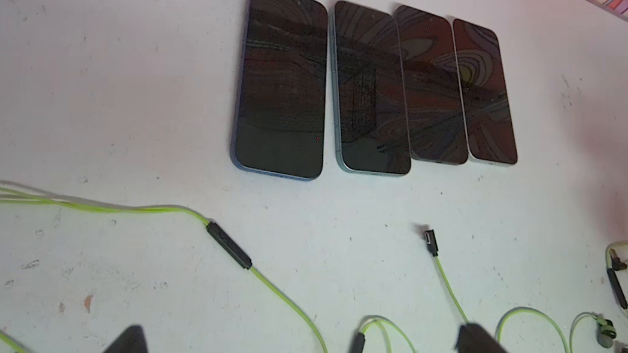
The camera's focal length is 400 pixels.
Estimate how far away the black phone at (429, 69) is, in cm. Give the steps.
Physical size ≈ 14.9 cm
Edge pixels: (423, 11), (440, 162)
Apparent size = √((440 − 423)² + (162 − 11)²) = 152 px
Depth = focal length × physical size ÷ apparent size = 400 × 14.9 ÷ 152 = 39.2 cm
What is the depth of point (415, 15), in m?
0.409
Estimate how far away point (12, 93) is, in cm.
23.4
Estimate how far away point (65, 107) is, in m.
0.244
